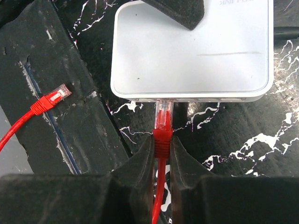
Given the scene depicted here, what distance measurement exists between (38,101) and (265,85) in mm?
199

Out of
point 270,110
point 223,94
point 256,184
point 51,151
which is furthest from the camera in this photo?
point 51,151

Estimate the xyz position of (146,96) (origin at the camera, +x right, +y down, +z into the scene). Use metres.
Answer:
(-0.001, -0.010, 0.131)

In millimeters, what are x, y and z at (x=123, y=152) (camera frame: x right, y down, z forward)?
(-23, 38, 192)

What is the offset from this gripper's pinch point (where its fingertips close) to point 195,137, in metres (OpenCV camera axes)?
(0.034, 0.001, 0.012)

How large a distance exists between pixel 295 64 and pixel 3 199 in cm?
16.2

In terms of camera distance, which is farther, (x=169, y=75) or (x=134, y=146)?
(x=134, y=146)

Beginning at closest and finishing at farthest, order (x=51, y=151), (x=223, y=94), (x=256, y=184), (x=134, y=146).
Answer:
(x=256, y=184) → (x=223, y=94) → (x=134, y=146) → (x=51, y=151)

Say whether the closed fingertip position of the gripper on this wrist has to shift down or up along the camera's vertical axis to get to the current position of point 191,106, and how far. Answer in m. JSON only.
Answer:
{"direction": "up", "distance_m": 0.023}

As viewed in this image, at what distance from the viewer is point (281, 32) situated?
0.130 meters

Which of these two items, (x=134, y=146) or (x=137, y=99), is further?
(x=134, y=146)

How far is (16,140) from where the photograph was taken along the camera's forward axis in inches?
9.42

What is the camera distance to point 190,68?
12.1 centimetres

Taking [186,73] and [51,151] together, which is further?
[51,151]

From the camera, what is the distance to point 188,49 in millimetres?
122

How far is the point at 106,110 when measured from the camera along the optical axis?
19.4 centimetres

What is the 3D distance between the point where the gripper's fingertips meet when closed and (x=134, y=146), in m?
0.040

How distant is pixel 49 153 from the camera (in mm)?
222

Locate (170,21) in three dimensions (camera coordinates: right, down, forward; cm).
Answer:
(1.4, -5.7, 12.7)

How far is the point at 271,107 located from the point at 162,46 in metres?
0.089

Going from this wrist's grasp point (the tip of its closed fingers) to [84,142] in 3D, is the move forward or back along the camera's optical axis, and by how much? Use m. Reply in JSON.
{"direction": "forward", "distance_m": 0.058}

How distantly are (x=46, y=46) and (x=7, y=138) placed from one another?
0.109 meters

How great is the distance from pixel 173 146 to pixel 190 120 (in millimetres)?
50

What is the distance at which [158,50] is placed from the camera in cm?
12.9

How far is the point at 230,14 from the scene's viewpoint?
4.44 inches

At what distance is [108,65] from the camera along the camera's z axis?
0.601ft

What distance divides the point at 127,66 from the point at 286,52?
10.8cm
